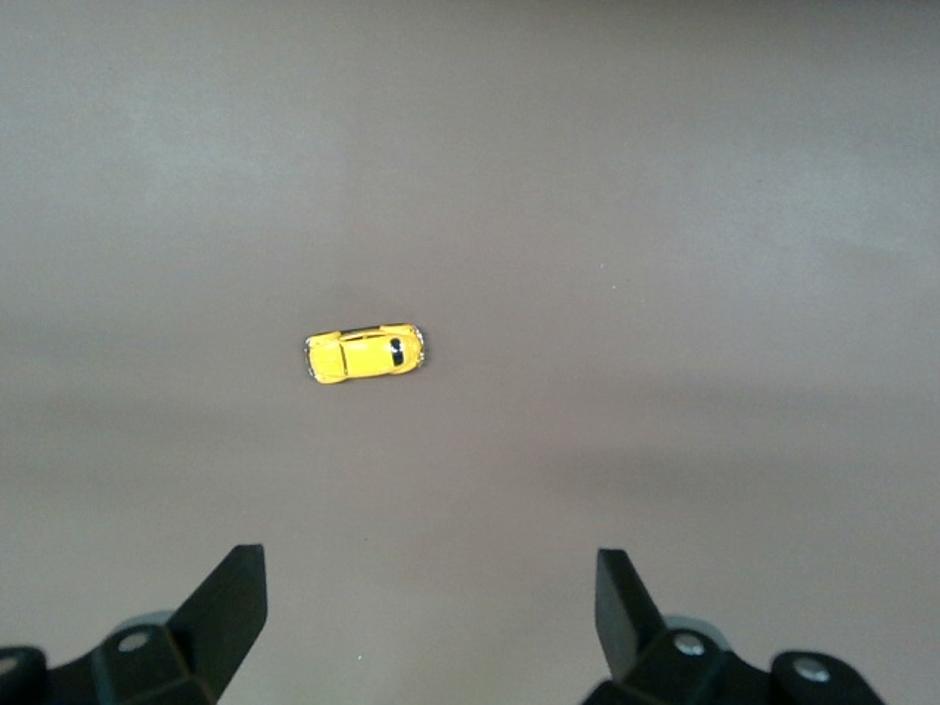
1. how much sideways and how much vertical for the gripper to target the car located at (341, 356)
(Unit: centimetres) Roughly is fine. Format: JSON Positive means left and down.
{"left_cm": 11, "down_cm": -2}
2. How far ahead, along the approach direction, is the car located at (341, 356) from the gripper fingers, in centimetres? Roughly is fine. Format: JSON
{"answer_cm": 37}
